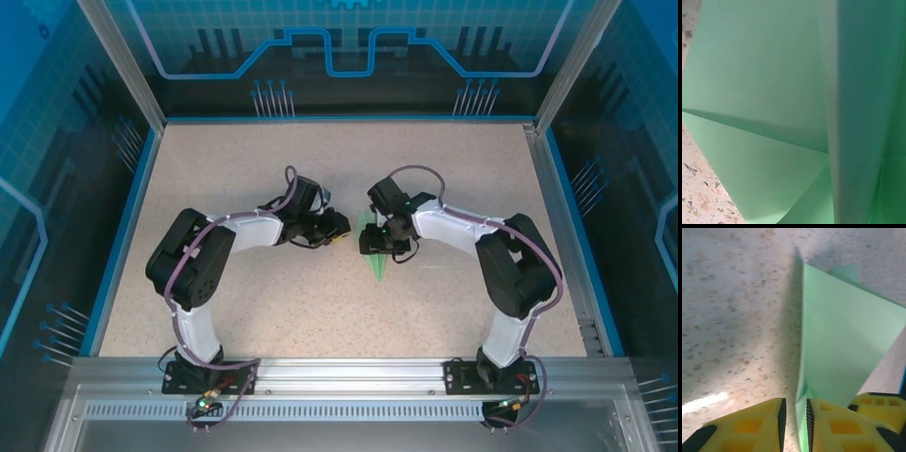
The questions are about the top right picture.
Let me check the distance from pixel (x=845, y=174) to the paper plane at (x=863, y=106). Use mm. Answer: 22 mm
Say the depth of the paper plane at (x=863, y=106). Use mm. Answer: 91 mm
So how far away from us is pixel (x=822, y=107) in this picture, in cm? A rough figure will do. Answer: 11 cm
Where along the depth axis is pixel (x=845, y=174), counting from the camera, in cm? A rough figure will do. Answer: 9 cm
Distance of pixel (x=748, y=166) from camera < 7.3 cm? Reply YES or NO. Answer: NO
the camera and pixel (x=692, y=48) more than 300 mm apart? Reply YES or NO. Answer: NO
